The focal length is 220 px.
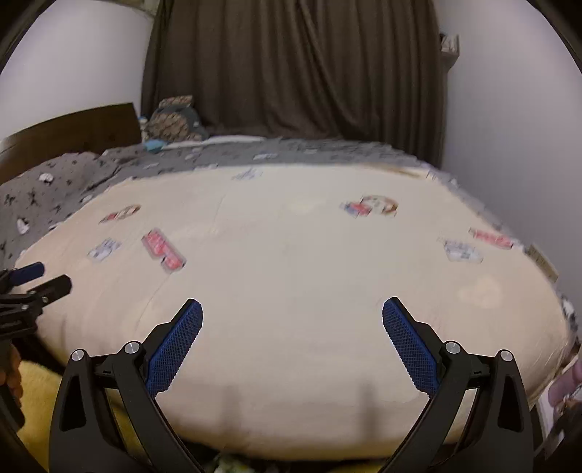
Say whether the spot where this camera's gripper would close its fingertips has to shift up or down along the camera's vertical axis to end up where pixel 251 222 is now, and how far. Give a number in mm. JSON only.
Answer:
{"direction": "up", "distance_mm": 65}

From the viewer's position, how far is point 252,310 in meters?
0.21

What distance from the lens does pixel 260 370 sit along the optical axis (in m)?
0.15

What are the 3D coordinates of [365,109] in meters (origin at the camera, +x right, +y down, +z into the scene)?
(0.564, -0.976, 1.413)

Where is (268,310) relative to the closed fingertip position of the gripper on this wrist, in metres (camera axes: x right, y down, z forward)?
(-0.022, 0.031, 0.077)

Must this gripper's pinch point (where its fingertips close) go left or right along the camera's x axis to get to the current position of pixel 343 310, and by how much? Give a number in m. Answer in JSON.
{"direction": "right", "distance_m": 0.050}

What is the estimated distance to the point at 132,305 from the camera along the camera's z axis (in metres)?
0.20

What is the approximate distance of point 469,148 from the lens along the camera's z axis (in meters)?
1.13

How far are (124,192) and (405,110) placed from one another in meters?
1.80

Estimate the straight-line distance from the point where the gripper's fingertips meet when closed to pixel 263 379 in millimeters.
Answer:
79

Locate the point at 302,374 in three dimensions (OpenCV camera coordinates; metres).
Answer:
(0.010, 0.105, 0.152)

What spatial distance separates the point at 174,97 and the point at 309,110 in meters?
1.17

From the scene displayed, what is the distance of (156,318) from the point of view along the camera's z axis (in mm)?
190

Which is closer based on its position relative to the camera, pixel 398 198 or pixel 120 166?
pixel 398 198

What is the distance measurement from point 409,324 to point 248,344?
0.14 meters

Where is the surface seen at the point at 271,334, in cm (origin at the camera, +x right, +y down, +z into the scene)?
(-1.6, 8.3, 18.3)

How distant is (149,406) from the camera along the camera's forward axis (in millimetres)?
38

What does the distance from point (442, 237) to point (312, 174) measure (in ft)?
1.21

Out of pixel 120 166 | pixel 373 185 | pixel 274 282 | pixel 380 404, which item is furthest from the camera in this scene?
pixel 120 166

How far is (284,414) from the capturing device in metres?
0.13

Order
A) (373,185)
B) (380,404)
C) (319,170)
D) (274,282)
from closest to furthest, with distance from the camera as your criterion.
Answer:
(380,404)
(274,282)
(373,185)
(319,170)

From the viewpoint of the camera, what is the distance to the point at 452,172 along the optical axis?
4.545 feet

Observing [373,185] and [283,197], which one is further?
[373,185]

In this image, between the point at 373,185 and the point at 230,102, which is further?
the point at 230,102

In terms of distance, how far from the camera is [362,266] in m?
0.26

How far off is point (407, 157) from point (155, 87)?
206.6 centimetres

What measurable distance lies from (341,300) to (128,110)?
6.543ft
